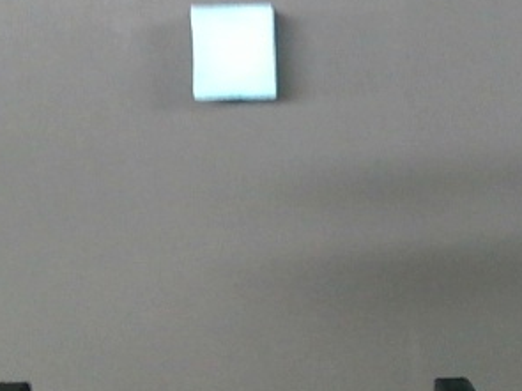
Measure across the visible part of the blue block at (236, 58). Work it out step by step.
Actual size: about 6.8 cm
Opposite edges: (235, 5), (238, 102)
Size in the image = sqrt((238 - 235)^2 + (102 - 5)^2) = 97 px
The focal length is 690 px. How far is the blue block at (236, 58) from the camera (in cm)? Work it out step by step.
Distance = focal length * actual size / size in the image = 690 * 6.8 / 97 = 48.4 cm
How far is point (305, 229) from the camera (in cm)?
55.8
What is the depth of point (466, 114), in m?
0.54
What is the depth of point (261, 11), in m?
0.47
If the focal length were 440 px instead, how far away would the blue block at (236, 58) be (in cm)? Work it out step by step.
Distance = focal length * actual size / size in the image = 440 * 6.8 / 97 = 30.8 cm
